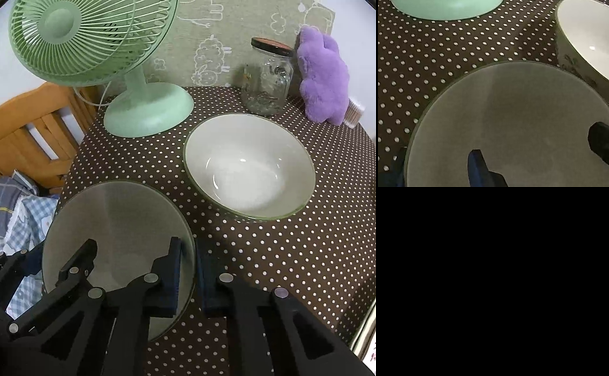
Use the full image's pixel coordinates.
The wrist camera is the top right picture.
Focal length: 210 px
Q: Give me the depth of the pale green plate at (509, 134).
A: 14.0 centimetres
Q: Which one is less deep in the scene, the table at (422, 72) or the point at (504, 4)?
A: The table at (422, 72)
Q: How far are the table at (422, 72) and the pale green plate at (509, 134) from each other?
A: 11.1 centimetres
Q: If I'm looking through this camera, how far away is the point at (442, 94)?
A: 10.8 centimetres
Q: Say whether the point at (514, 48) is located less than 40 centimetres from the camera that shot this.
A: Yes
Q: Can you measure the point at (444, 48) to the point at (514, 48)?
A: 7.8 centimetres
